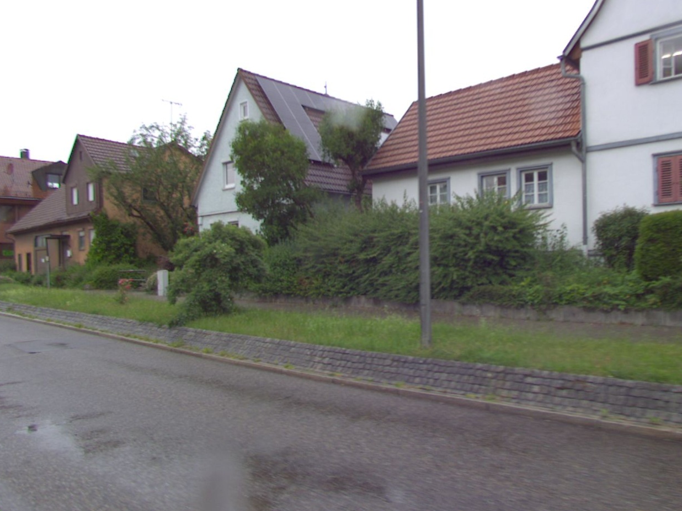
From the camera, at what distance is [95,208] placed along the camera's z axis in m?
33.1

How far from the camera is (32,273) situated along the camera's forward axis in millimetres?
40916

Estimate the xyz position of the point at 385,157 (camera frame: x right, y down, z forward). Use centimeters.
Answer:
(146, -306, 1763)

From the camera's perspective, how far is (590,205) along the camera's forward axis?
12.5m

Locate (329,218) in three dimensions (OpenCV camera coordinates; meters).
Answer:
(-0.31, -1.09, 16.99)

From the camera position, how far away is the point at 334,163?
19.0 m

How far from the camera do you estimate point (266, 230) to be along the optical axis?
59.2 feet

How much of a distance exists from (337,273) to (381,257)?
166 cm

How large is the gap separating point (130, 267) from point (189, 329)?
2120cm

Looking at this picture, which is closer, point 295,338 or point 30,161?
point 295,338

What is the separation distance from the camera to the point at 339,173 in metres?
21.7

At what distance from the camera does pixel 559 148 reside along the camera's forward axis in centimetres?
1283

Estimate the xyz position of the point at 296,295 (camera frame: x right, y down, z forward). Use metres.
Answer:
(-1.21, 1.11, 15.63)

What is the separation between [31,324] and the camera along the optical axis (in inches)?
657

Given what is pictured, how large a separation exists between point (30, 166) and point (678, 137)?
2161 inches

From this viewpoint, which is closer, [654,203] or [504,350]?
[504,350]

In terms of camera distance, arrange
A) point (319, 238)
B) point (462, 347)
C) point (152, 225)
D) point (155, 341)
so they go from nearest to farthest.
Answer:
point (462, 347) < point (155, 341) < point (319, 238) < point (152, 225)

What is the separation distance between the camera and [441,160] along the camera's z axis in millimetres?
15217

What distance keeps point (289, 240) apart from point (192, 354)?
8.15m

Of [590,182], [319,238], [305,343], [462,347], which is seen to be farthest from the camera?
[319,238]

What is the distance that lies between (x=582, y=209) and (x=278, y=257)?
844cm

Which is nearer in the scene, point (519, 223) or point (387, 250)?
point (519, 223)

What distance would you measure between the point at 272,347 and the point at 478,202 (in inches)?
240
